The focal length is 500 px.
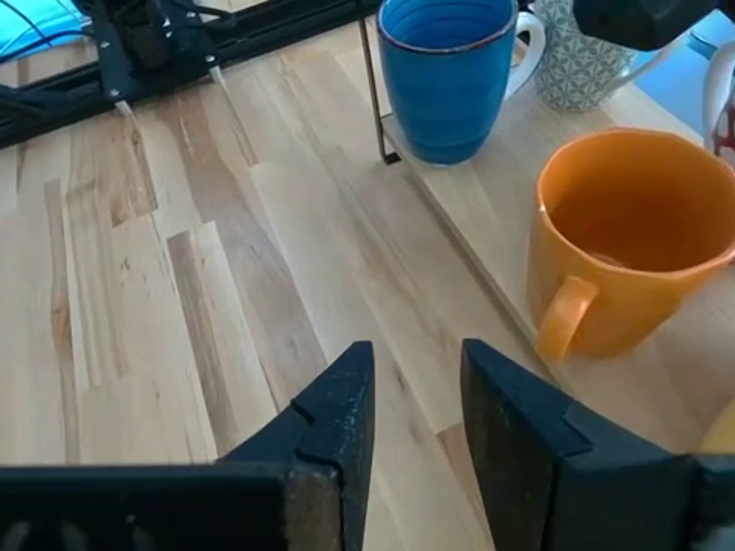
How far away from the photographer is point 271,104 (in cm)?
51.7

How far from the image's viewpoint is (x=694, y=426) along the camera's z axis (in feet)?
0.824

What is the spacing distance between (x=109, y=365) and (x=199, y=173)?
7.71 inches

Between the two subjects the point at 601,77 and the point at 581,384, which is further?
the point at 601,77

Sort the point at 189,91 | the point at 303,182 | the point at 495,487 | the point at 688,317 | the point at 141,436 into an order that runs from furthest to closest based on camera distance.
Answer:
the point at 189,91 > the point at 303,182 > the point at 141,436 > the point at 688,317 > the point at 495,487

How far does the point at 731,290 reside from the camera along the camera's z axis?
0.946 ft

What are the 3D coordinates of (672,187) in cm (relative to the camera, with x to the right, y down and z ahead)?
(15.1, -4.4, 24.2)

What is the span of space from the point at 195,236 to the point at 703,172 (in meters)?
0.366

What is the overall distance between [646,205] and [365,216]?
21.7 centimetres

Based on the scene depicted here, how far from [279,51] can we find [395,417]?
447 mm

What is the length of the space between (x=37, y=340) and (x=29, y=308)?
3.6cm

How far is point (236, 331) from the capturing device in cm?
37.1

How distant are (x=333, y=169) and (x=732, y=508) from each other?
1.431ft

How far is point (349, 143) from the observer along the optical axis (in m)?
0.468

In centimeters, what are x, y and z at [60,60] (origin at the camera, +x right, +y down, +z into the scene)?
(-38.6, -27.0, 62.2)

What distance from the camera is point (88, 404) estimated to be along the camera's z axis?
1.159 feet

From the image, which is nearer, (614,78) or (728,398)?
(728,398)

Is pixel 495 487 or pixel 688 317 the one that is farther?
pixel 688 317

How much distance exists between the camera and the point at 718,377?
263mm

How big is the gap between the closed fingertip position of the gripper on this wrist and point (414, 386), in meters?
0.228

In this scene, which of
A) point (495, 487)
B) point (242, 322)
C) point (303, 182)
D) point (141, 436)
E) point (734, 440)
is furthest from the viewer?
point (303, 182)

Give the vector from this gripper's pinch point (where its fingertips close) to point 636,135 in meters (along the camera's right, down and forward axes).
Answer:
(0.119, -0.086, 0.129)

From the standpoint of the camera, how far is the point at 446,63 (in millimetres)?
288

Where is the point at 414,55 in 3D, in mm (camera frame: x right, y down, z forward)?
(27, -129, 291)

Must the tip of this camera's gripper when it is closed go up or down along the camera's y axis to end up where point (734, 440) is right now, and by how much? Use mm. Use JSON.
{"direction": "down", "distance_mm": 42}

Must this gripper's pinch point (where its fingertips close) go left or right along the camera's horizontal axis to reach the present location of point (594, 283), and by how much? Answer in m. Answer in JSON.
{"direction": "right", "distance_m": 0.084}

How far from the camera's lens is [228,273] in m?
0.402
